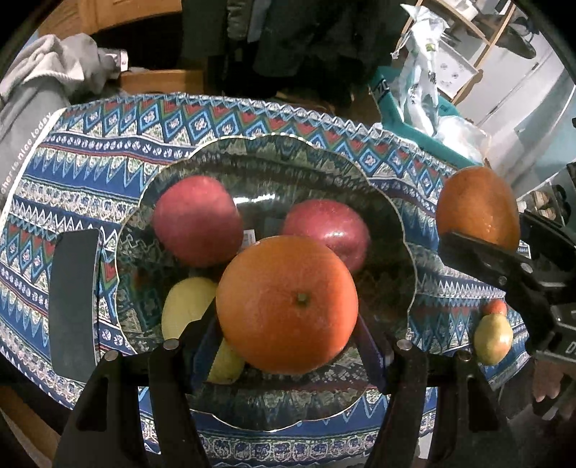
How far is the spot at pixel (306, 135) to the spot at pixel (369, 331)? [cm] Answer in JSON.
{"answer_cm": 23.4}

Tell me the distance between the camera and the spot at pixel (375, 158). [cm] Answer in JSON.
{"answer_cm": 25.5}

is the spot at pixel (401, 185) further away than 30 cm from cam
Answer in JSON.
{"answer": false}

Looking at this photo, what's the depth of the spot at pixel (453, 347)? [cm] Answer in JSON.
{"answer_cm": 21.1}

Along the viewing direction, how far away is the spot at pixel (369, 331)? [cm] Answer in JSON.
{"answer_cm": 8.4}

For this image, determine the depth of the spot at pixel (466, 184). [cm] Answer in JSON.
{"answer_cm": 8.0}

